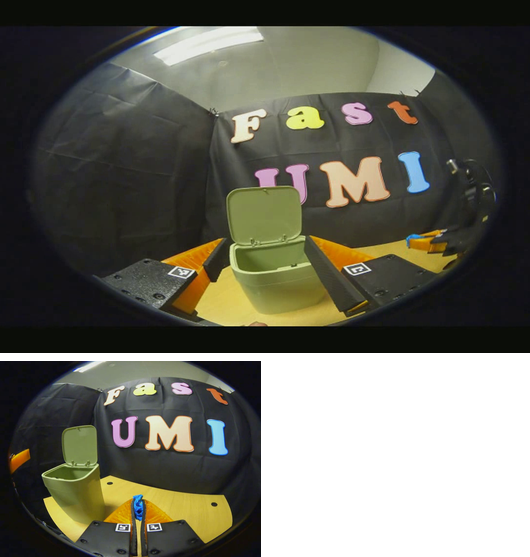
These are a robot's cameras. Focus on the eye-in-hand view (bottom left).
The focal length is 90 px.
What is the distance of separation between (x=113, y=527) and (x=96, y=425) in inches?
45.04

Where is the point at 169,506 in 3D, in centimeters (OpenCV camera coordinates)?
(21.4, 28.9, 39.4)

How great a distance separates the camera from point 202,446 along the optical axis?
0.45 m

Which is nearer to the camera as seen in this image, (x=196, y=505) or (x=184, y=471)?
(x=196, y=505)

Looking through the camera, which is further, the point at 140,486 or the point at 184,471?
the point at 140,486

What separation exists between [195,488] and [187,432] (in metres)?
0.46

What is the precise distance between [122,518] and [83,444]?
356 millimetres

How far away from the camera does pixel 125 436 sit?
0.76 metres

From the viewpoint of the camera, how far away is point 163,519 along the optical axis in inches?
2.80

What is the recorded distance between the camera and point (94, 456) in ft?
1.17

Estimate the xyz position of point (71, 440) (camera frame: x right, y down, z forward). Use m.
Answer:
(-0.260, -0.100, 0.326)

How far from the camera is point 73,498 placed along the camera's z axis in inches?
7.25

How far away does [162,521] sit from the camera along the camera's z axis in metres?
0.07

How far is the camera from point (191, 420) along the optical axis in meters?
0.47

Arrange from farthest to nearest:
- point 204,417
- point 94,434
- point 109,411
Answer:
point 109,411
point 204,417
point 94,434

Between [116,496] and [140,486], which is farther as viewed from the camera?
[140,486]

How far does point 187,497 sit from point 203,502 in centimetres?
12.7

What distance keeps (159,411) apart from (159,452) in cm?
37.2

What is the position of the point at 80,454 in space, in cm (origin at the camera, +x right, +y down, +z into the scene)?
(-22.3, -2.9, 35.3)

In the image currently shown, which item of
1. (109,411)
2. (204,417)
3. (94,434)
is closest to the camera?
(94,434)

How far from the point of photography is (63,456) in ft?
2.75

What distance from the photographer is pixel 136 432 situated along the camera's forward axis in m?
0.70

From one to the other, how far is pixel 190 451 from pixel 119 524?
0.61 metres
